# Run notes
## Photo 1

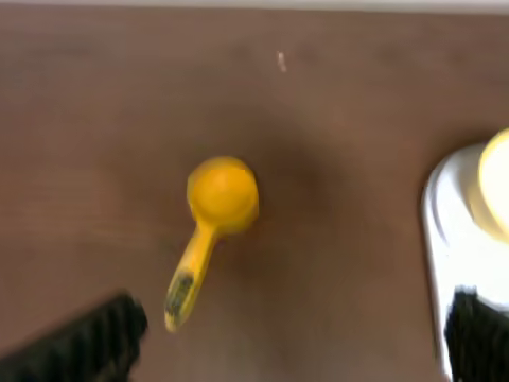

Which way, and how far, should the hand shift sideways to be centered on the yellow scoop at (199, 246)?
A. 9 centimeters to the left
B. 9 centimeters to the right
A
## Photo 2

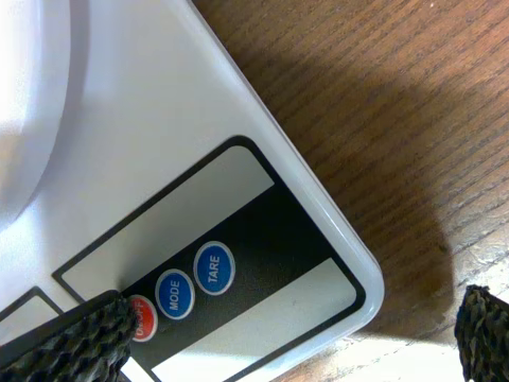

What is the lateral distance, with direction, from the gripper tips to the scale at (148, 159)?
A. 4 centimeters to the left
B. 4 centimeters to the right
A
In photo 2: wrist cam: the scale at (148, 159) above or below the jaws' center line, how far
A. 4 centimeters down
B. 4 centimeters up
B
